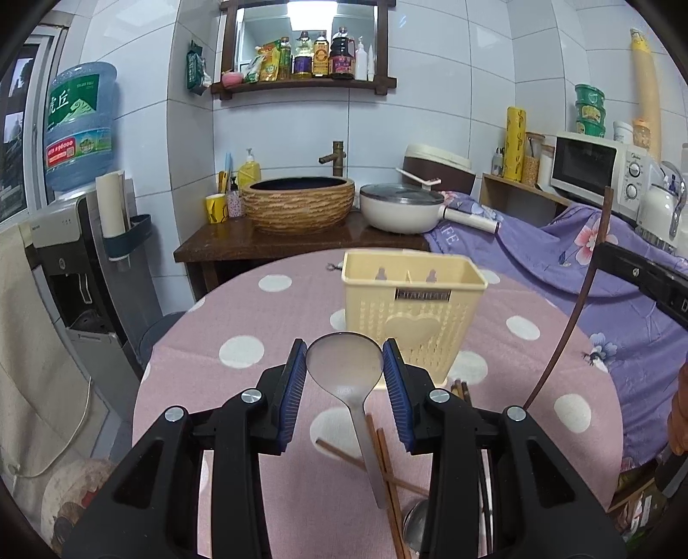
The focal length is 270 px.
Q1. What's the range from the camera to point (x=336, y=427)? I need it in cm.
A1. 25.9

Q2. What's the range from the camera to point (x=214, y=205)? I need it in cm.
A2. 90.4

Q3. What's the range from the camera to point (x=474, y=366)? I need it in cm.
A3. 33.2

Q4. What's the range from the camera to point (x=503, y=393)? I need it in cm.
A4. 28.2

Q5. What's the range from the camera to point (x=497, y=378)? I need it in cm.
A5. 30.5

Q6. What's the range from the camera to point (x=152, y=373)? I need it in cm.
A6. 29.4

